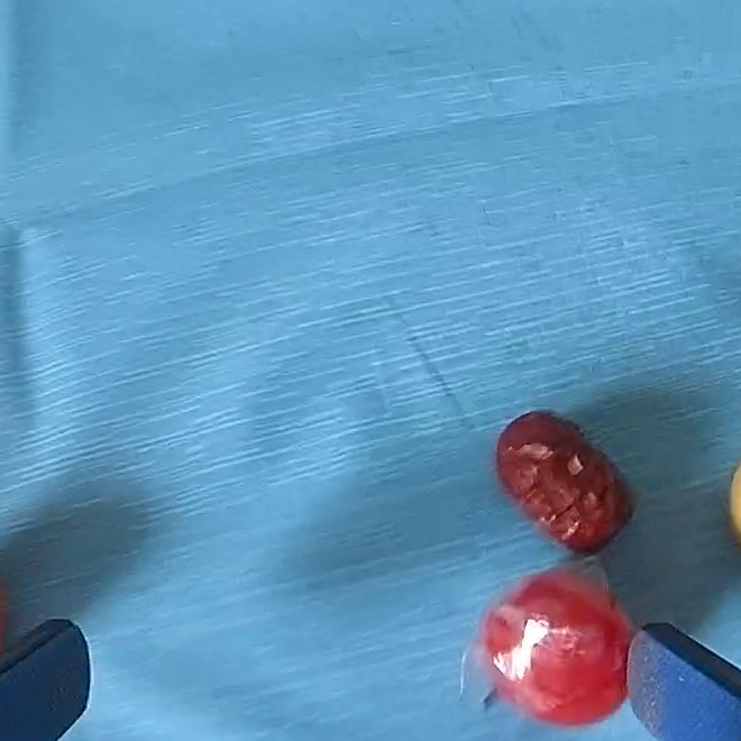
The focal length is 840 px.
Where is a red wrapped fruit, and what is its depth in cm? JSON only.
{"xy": [551, 661], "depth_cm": 15.0}
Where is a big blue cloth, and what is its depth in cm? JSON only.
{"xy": [276, 240], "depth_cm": 20.4}
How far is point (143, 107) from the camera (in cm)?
21.9
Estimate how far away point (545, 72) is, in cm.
22.1
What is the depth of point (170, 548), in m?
0.180
